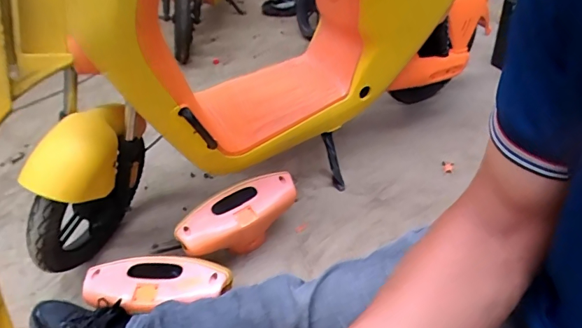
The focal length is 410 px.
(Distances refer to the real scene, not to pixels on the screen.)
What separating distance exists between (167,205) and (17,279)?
465 millimetres

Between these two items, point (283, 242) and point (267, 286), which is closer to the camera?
point (267, 286)

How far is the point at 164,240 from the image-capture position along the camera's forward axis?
3.805ft

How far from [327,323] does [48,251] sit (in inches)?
26.29

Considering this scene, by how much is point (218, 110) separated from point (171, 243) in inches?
15.30

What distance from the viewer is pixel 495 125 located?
0.31 meters

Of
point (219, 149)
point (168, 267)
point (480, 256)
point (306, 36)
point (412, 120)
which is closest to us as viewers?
point (480, 256)

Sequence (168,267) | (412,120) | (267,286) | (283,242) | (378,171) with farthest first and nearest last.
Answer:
(412,120)
(378,171)
(283,242)
(168,267)
(267,286)

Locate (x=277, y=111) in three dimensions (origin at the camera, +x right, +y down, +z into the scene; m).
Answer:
(-0.037, -0.140, 1.106)

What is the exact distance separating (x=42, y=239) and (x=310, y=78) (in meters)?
0.76

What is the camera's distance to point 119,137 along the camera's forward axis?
0.92 metres

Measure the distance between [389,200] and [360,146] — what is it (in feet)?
0.81

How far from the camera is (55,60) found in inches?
6.79

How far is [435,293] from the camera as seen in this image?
33.0cm

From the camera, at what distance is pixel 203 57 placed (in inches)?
83.17

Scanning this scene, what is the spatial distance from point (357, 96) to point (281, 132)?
247 mm

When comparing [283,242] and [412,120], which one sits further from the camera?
[412,120]

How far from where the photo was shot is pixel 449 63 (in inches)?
50.59

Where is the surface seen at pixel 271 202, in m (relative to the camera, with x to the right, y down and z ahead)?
(-0.049, 0.096, 1.014)

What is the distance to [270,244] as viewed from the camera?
1103 millimetres

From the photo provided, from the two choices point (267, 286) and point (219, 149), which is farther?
point (219, 149)

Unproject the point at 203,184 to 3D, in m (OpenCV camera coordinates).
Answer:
(-0.287, 0.067, 1.340)

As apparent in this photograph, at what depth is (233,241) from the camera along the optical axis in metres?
1.00
